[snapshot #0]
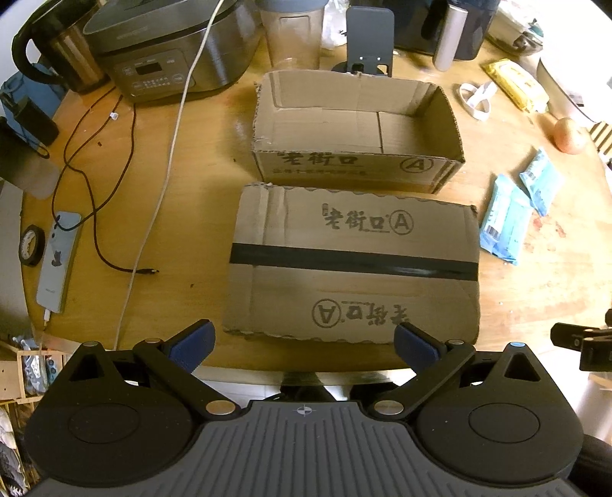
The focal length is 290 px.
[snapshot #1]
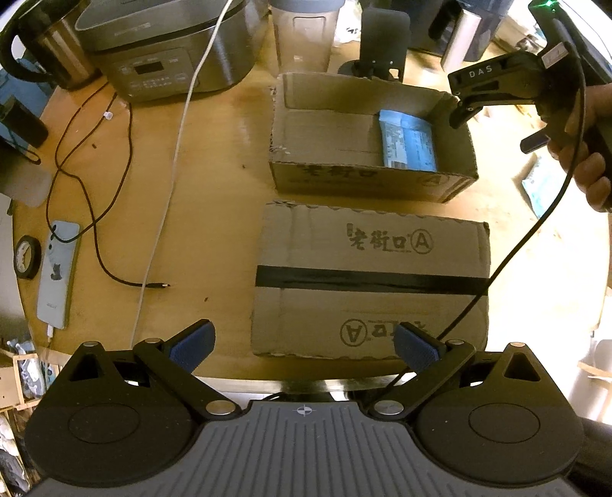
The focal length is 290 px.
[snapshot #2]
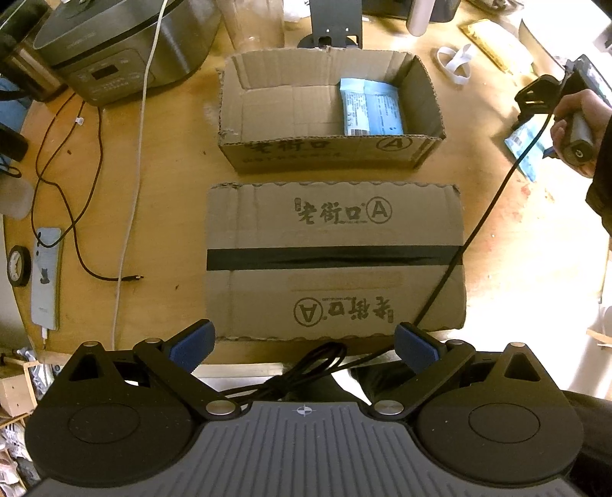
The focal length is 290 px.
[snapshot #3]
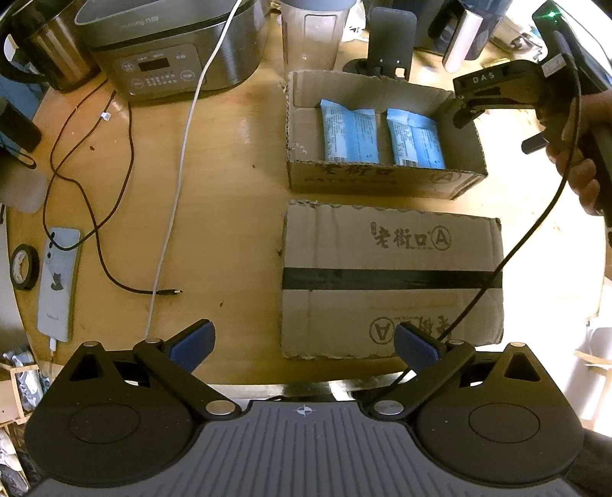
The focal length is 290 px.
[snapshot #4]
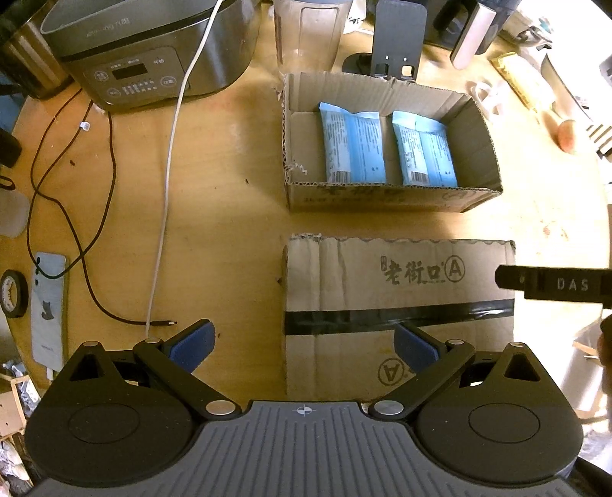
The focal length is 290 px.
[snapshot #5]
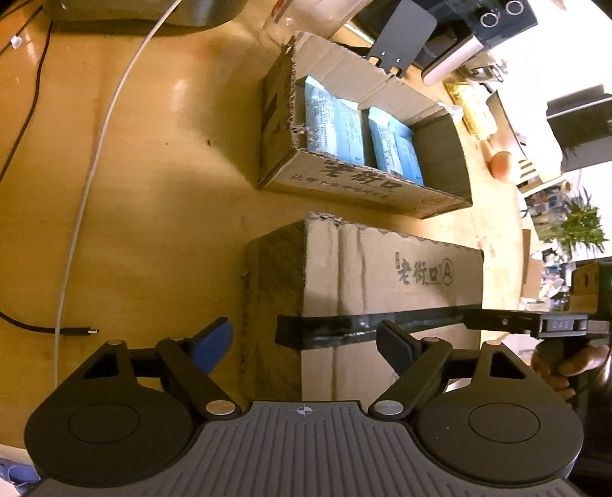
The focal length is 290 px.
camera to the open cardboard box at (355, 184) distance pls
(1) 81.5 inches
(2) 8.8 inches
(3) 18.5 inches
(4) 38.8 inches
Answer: (2)
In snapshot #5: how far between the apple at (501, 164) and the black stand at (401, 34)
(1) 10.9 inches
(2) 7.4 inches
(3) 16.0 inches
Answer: (3)
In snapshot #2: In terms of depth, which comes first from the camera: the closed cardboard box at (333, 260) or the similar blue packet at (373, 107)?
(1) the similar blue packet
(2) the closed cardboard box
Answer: (2)
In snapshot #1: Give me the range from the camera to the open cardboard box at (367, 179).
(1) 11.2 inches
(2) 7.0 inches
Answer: (1)
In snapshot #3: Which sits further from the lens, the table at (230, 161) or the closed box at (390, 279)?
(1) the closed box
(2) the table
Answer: (2)
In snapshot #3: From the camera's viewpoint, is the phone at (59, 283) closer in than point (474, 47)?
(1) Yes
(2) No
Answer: (1)
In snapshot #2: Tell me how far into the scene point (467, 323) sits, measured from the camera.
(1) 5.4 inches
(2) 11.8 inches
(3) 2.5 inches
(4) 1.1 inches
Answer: (2)
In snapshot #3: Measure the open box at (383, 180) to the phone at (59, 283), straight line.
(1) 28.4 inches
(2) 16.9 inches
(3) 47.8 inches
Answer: (2)
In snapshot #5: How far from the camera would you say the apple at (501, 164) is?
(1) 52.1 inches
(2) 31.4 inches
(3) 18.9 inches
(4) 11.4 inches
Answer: (3)
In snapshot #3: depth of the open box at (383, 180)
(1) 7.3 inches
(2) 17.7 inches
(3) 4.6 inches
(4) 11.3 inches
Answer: (4)
